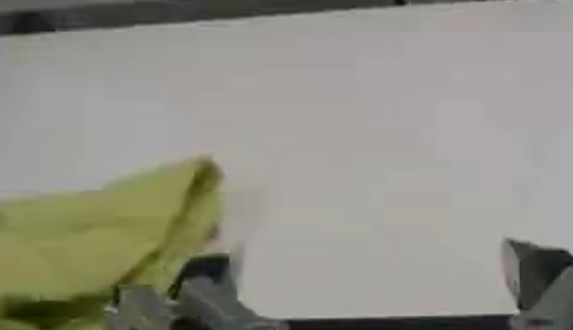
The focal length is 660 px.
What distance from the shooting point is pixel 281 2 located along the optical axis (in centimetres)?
148.5

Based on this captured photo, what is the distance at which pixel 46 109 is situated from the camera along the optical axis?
0.573 m

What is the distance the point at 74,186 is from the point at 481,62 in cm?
31.9

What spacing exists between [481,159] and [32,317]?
261 millimetres

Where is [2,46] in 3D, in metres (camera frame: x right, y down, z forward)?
(-0.306, -0.130, 0.744)

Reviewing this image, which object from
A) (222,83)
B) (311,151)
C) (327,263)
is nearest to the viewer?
(327,263)

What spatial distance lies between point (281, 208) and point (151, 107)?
19.7 cm

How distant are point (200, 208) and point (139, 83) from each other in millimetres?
236

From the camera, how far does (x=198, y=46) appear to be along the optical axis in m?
0.651

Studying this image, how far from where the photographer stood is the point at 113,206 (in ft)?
1.302

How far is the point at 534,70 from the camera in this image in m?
0.491

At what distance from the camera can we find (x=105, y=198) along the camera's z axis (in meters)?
0.406

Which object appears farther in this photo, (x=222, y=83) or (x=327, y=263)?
(x=222, y=83)

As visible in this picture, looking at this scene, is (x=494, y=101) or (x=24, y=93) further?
(x=24, y=93)

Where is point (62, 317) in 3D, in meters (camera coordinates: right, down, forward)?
(-0.107, 0.073, 0.336)

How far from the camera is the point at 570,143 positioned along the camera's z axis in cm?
39.4

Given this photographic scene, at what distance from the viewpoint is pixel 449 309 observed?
0.295 metres

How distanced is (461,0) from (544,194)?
1272mm

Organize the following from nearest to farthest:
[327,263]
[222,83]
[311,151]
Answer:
[327,263] → [311,151] → [222,83]

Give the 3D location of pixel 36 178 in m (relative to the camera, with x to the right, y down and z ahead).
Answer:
(-0.167, 0.009, 0.465)

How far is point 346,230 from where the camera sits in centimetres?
35.8

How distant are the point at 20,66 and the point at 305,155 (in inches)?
14.75
